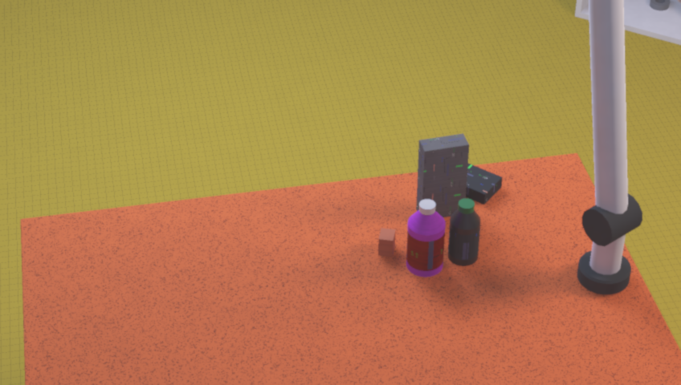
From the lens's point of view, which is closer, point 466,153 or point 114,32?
point 466,153

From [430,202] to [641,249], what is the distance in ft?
4.165

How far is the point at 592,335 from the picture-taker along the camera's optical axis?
8.498 ft

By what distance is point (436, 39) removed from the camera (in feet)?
14.862

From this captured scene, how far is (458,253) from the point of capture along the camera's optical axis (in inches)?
107.06

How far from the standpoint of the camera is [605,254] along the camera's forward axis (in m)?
2.636

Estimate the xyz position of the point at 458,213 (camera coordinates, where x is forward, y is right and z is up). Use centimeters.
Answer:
(268.3, 21.8, -3.9)

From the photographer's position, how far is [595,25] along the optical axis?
2.404 meters

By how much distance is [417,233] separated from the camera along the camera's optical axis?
104.38 inches

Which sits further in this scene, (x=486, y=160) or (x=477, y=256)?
(x=486, y=160)

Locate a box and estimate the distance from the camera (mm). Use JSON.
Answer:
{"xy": [482, 184], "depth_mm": 2883}

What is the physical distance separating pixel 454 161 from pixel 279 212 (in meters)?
0.365

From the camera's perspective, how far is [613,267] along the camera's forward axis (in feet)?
8.714

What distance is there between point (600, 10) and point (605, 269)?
522 millimetres

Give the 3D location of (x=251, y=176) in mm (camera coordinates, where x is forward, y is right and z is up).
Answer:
(3990, -245, 43)

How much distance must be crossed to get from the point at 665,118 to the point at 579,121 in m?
0.252

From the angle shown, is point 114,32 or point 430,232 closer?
point 430,232

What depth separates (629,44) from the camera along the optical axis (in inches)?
177.48
